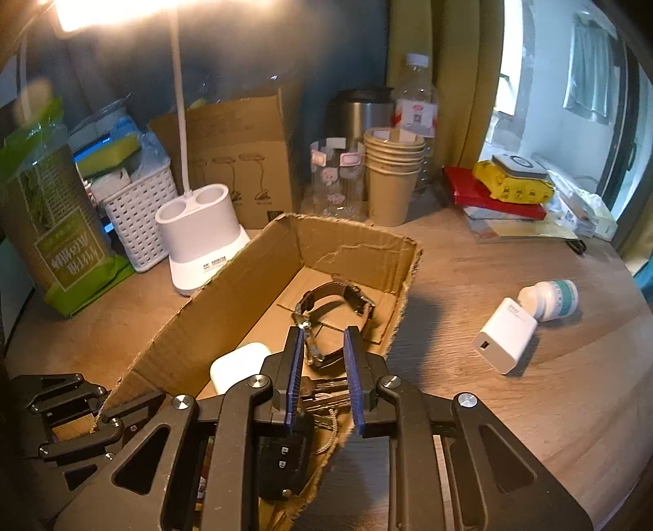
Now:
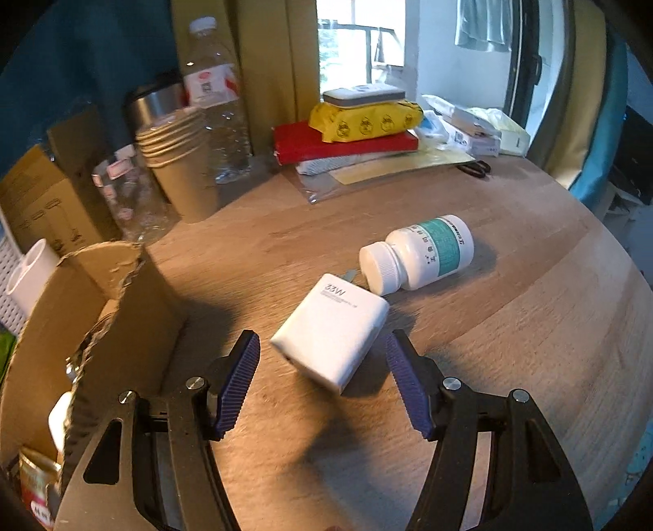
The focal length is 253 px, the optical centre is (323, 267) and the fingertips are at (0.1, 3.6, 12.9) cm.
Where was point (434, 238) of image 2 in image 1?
[563, 293]
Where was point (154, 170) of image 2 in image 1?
[372, 172]
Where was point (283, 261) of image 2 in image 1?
[466, 281]
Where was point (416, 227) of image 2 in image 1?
[554, 283]
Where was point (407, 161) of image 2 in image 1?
[536, 228]
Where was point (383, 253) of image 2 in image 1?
[539, 294]
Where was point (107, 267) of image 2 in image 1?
[340, 242]
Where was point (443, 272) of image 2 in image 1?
[560, 314]
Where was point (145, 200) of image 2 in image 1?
[355, 193]
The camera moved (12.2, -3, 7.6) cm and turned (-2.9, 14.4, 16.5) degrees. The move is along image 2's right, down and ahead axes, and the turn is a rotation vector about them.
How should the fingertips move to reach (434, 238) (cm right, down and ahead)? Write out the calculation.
Same point in image 1: (563, 293)
Lens distortion: too large to triangulate
Estimated depth ≈ 15.0 cm
Right of the camera ≈ 7.1 cm
Down from the camera ≈ -1.9 cm
Offset = (right, down, depth) − fingertips = (7.1, -1.9, 15.0) − (0.1, 3.6, 12.9) = (7.0, -5.5, 2.1) cm
Is that point where the fingertips would close? no
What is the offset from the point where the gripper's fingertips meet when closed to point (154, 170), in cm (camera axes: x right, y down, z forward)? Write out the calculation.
Same point in image 1: (372, 172)
Lens distortion: too large to triangulate
Estimated depth ≈ 19.6 cm
Right of the camera ≈ -16.9 cm
Down from the camera ≈ -9.7 cm
Offset = (right, down, depth) − fingertips = (-16.9, -9.7, 19.6) − (0.1, 3.6, 12.9) = (-17.0, -13.3, 6.7) cm
Is that point where the fingertips would close? no
